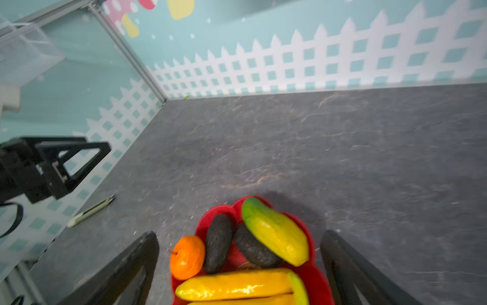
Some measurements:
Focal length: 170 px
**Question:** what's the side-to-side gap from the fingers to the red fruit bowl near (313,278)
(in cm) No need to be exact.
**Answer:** 11 cm right

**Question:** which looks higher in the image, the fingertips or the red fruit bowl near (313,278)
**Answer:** The fingertips

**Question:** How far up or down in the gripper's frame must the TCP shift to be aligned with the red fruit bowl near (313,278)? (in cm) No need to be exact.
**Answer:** 18 cm down

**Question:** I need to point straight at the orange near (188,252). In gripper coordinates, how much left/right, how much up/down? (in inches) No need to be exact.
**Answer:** 3 in left, 7 in down

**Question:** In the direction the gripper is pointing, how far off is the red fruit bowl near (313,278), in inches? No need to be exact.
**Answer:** 3 in

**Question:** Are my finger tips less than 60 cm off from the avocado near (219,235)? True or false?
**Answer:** True

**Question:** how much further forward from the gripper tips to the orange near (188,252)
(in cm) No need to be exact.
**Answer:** 12 cm

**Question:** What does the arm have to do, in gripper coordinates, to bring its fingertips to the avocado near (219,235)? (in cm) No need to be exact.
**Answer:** 3 cm left, 18 cm down, 14 cm forward

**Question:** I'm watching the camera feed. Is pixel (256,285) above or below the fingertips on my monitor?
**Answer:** Below

